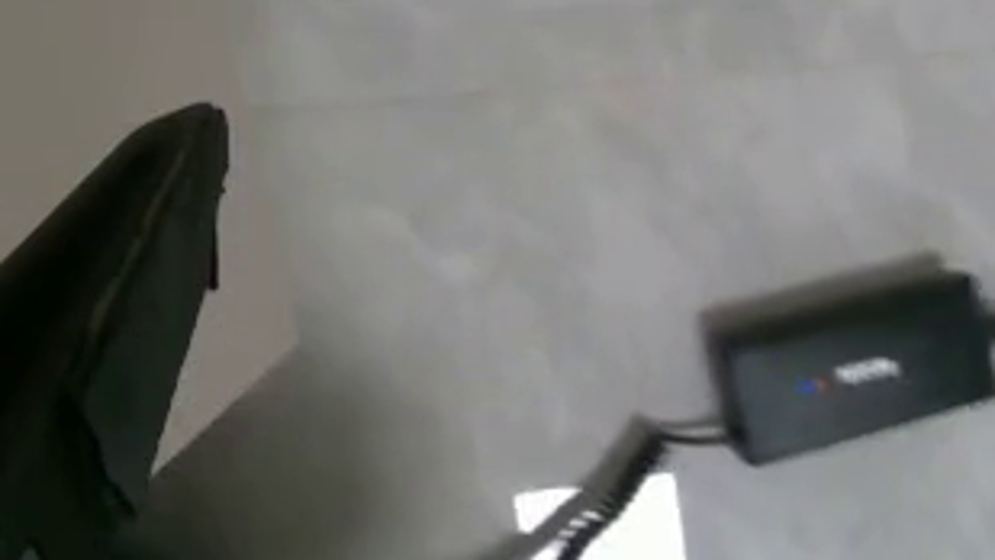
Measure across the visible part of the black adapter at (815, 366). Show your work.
Actual size ~ 20.0 cm
Opposite edges: (719, 394), (985, 318)
Size in the image = sqrt((985 - 719)**2 + (394 - 318)**2) = 277 px
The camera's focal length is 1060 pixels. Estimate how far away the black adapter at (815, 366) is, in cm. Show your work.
Distance from the camera = focal length * actual size / size in the image = 1060 * 20.0 / 277 = 76.5 cm
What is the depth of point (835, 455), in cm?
79.0
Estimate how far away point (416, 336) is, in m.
0.773
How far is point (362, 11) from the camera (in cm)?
79.0
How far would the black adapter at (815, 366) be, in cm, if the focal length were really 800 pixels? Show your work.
Distance from the camera = focal length * actual size / size in the image = 800 * 20.0 / 277 = 57.8 cm
